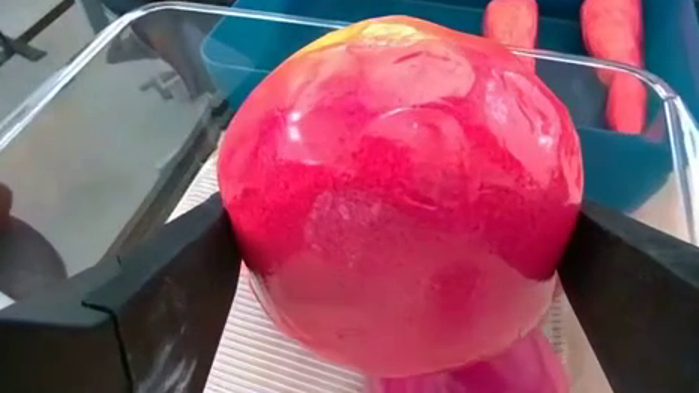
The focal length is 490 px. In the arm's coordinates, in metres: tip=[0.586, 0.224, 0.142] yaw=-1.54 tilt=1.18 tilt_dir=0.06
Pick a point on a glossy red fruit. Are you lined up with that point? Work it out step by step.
Glossy red fruit: pixel (399, 158)
Going straight down, the gripper lands at: (399, 215)
Offset right in the picture: about 0.000 m
Offset up in the picture: about -0.012 m (measured in the arm's xy plane; from this camera angle, the point appears above the landing spot)
Picture right, in the arm's axes = (cos(yaw), sin(yaw)) = (cos(-1.54), sin(-1.54)) = (0.031, -1.000)
Picture up, in the arm's axes = (-sin(yaw), cos(yaw)) = (1.000, 0.031)
Move = offset right * picture right + offset up * picture up = 0.000 * (0.031, -1.000) + (-0.012) * (1.000, 0.031) = (-0.012, 0.000) m
Goal = tip + move = (0.586, 0.224) + (-0.012, 0.000) = (0.574, 0.224) m
Distance to move = sqrt((-0.012)^2 + 0.000^2) = 0.012 m
Lined up (within 0.02 m)? 0.012 < 0.02, so yes
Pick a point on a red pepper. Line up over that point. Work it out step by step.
Red pepper: pixel (612, 2)
Going straight down, the gripper lands at: (399, 215)
Offset right in the picture: about 0.157 m
Offset up in the picture: about 0.226 m
Picture right, in the arm's axes = (cos(yaw), sin(yaw)) = (cos(-1.54), sin(-1.54)) = (0.031, -1.000)
Picture up, in the arm's axes = (-sin(yaw), cos(yaw)) = (1.000, 0.031)
Move = offset right * picture right + offset up * picture up = 0.157 * (0.031, -1.000) + 0.226 * (1.000, 0.031) = (0.231, -0.150) m
Goal = tip + move = (0.586, 0.224) + (0.231, -0.150) = (0.817, 0.074) m
Distance to move = sqrt(0.231^2 + (-0.150)^2) = 0.275 m
Already lined up (within 0.02 m)? 0.275 >= 0.02, so no
